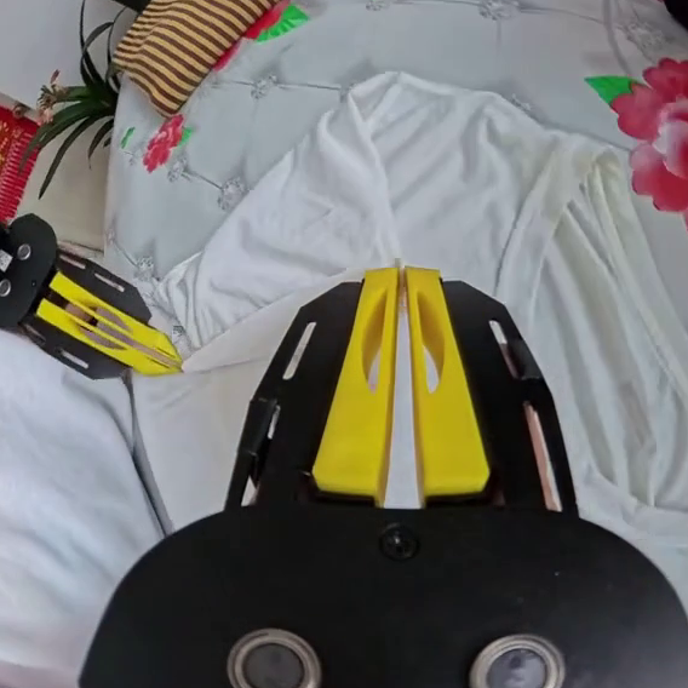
<question>Distance of point <519, 439> relative to point <171, 108>?
(A) 22.9 cm (B) 12.5 cm (C) 42.0 cm</question>
<answer>C</answer>
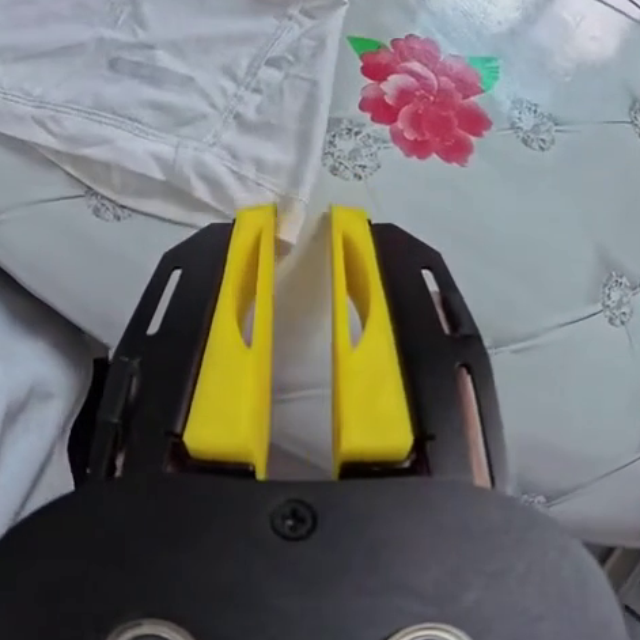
<question>Distance of point <570, 76> relative to point <10, 254>?
(A) 31.3 cm (B) 160.2 cm (C) 53.9 cm (D) 93.0 cm</question>
<answer>A</answer>
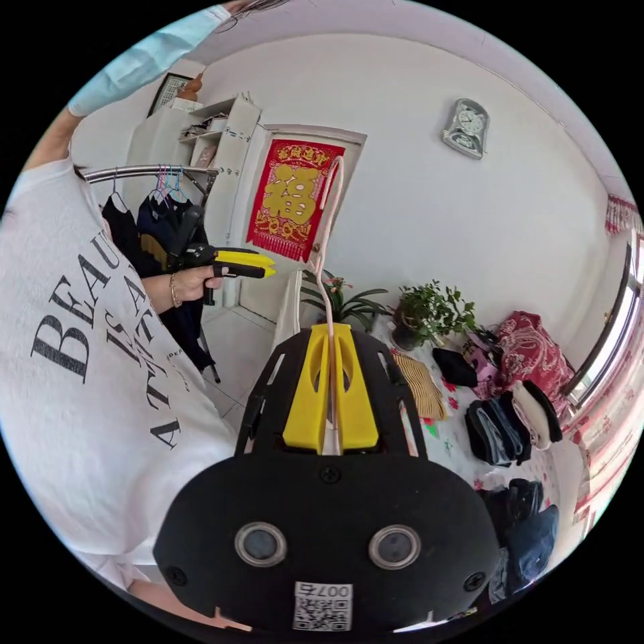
<question>Distance of point <239, 176> relative to point <376, 272>?
(A) 247.4 cm (B) 474.8 cm (C) 128.9 cm</question>
<answer>C</answer>
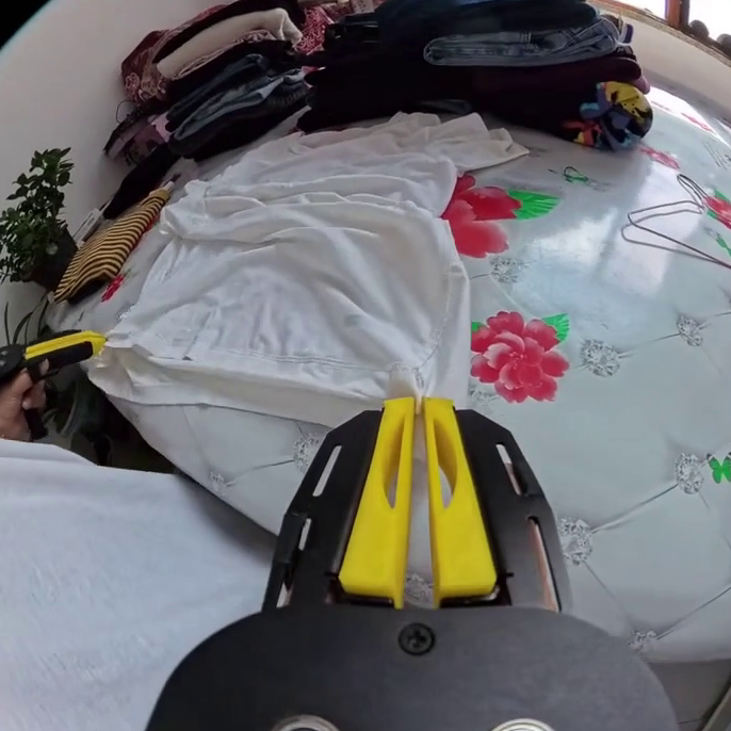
<question>Distance of point <463, 566> relative to point <614, 402>?
(A) 31.2 cm (B) 16.7 cm</question>
<answer>B</answer>
